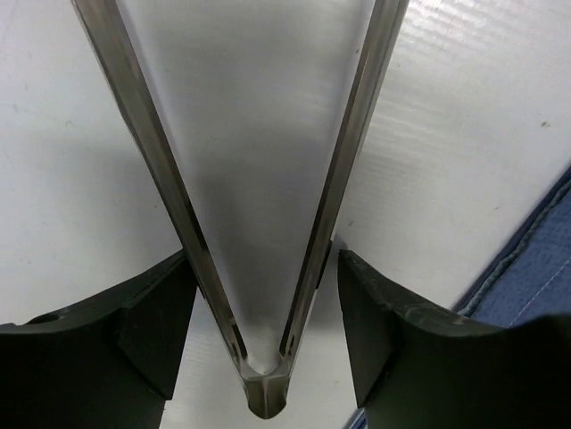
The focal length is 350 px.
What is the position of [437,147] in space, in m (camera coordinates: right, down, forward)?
(0.056, -0.025, 0.123)

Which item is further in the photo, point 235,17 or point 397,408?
point 235,17

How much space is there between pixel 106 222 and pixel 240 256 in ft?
0.188

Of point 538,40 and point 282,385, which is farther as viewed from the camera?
point 282,385

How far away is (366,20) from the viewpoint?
0.342 ft

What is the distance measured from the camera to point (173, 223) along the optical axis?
142 mm

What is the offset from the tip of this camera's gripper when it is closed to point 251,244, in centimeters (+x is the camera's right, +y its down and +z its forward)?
(-0.6, -0.6, -0.2)

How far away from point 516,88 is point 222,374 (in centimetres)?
18.6

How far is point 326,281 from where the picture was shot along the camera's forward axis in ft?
0.513

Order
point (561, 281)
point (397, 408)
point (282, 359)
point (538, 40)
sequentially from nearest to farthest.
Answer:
point (397, 408) → point (538, 40) → point (561, 281) → point (282, 359)

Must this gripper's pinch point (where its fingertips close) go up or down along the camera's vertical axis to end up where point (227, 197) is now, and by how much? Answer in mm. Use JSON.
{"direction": "up", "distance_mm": 24}

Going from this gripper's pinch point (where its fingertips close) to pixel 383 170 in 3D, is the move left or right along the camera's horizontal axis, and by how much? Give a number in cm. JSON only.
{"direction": "right", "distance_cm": 4.4}

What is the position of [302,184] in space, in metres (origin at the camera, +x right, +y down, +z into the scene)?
(0.009, -0.013, 0.132)

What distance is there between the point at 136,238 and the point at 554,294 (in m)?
0.181

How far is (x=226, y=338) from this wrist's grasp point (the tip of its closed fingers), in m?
0.049

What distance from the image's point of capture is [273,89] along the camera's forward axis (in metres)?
0.115

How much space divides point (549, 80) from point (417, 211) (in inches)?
2.29

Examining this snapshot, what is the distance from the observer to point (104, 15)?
0.106 metres

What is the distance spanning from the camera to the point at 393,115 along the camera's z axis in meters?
0.118

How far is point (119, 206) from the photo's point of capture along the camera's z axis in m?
0.141

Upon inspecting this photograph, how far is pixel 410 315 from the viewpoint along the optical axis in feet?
0.257

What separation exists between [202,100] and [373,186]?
0.226 ft

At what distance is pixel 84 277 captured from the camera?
0.529 ft

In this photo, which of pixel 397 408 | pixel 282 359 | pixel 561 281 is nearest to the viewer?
pixel 397 408

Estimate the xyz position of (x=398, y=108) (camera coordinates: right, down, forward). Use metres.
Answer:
(0.040, -0.037, 0.117)

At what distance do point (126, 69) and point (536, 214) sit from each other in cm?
15.8
